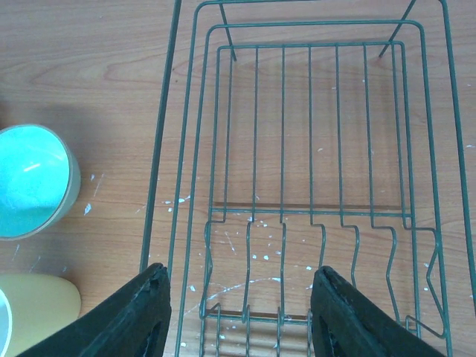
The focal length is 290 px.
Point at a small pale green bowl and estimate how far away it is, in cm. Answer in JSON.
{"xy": [40, 176], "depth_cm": 33.8}
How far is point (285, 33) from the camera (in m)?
0.365
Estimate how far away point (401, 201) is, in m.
0.306
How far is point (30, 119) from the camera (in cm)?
37.7
